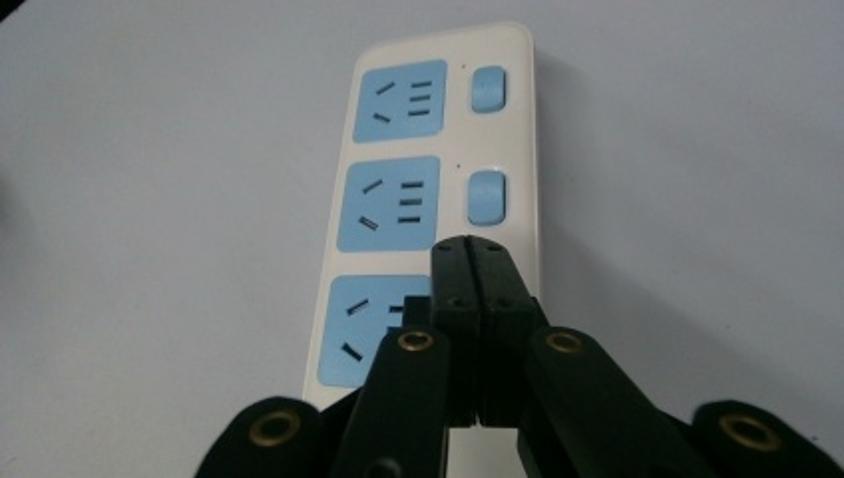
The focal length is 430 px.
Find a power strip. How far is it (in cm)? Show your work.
Position in the image: (434, 184)
Opposite edges: (332, 203), (537, 233)
Span in pixels = √((537 - 332)² + (233 - 203)²) = 207 px
Physical span ≈ 7.0 cm
Distance = focal length × physical span / span in pixels = 430 × 7.0 / 207 = 14.5 cm
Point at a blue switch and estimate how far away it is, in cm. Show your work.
Position in the image: (488, 184)
Opposite edges: (468, 199), (504, 199)
Span in pixels = 504 - 468 = 36 px
Physical span ≈ 1.1 cm
Distance = focal length × physical span / span in pixels = 430 × 1.1 / 36 = 13.1 cm
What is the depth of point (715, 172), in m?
0.148
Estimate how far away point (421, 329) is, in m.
0.073
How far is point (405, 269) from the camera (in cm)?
13.5
